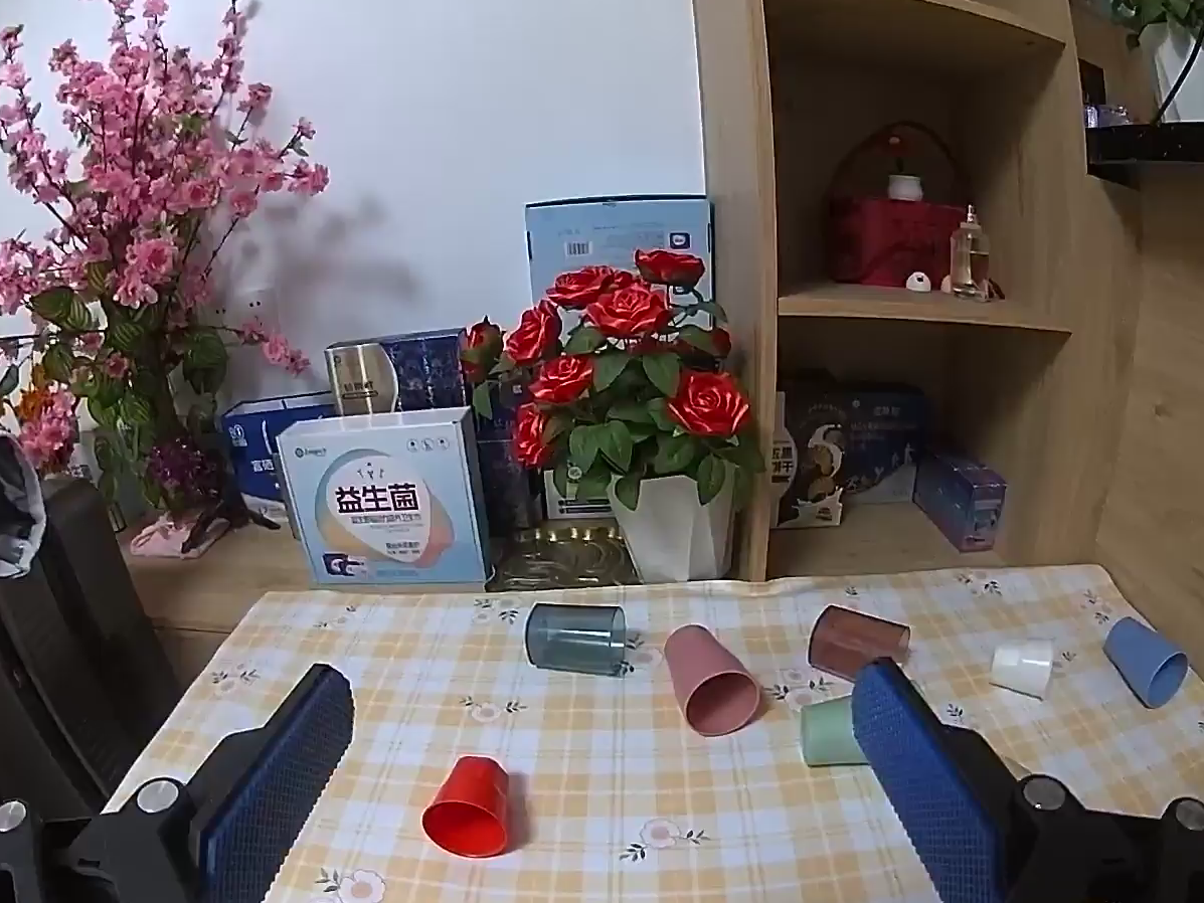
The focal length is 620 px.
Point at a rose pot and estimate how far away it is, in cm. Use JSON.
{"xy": [674, 524], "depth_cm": 71.7}
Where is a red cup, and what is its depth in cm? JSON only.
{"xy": [470, 807], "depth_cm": 43.2}
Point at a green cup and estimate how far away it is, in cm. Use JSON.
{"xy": [830, 730], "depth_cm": 45.9}
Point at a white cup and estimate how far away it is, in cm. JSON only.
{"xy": [1023, 667], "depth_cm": 49.6}
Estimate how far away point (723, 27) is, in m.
0.594
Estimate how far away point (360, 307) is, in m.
0.990
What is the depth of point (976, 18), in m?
0.456
